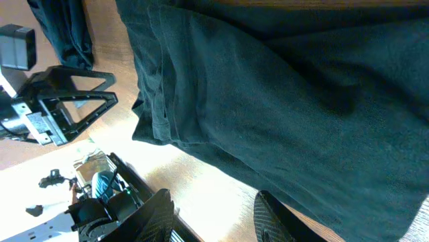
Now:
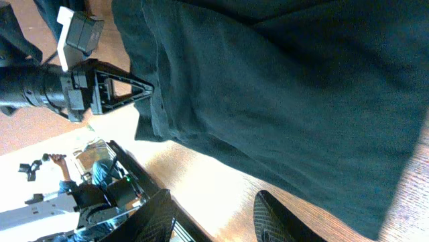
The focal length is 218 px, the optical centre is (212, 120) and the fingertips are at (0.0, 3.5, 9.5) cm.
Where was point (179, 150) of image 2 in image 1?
[180, 162]
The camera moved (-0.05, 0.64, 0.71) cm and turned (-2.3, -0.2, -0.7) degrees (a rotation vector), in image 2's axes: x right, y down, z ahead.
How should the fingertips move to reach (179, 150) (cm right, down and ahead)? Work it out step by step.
Match in image 1: (180, 162)
Lens distortion: small
With the camera's turn undone = (180, 162) rotated by (2.3, 0.2, 0.7) degrees = (181, 153)
Parallax in y = 153 - 150 = 3 px, too small to triangulate
Depth ≈ 34.8 cm
Right of the camera = (x - centre x) × depth / focal length = (179 - 212) × 34.8 / 218 = -5.3 cm
Down from the camera = (y - centre y) × depth / focal length = (150 - 120) × 34.8 / 218 = 4.8 cm
Offset = (right, down, depth) - fingertips = (-5.3, 4.8, 34.8) - (0.0, 3.5, 9.5) = (-5.3, 1.3, 25.3) cm
Between the fingers? no
